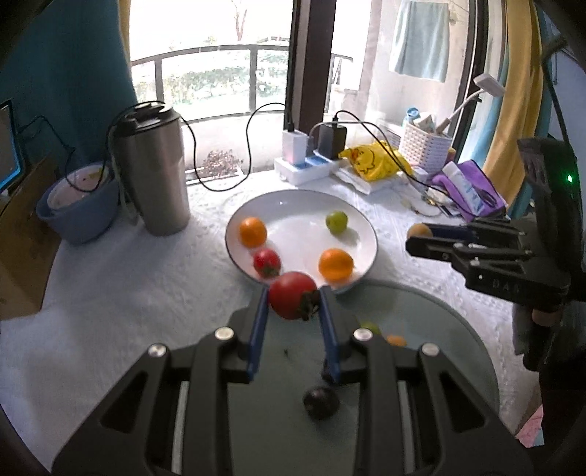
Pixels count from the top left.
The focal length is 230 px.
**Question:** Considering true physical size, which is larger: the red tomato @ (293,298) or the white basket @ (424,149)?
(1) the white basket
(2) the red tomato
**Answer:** (1)

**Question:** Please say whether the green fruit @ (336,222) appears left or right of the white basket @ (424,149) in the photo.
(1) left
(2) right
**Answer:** (1)

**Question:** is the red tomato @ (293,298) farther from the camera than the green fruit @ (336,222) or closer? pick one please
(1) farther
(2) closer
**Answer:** (2)

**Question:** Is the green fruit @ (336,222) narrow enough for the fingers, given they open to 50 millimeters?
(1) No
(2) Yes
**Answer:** (2)

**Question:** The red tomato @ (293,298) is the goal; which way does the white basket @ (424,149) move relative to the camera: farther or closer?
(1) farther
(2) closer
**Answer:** (2)

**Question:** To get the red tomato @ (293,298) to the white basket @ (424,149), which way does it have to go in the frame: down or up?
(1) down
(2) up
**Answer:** (2)

